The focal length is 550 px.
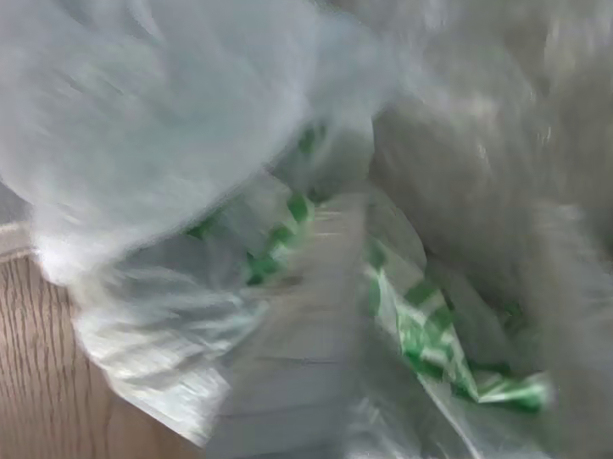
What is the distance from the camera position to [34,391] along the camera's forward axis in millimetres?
519

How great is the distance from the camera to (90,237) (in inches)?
4.77

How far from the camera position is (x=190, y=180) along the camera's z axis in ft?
0.411

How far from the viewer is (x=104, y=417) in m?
0.508

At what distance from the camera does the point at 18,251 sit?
0.511 meters

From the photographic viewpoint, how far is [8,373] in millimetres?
523

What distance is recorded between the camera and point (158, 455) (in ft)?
1.642
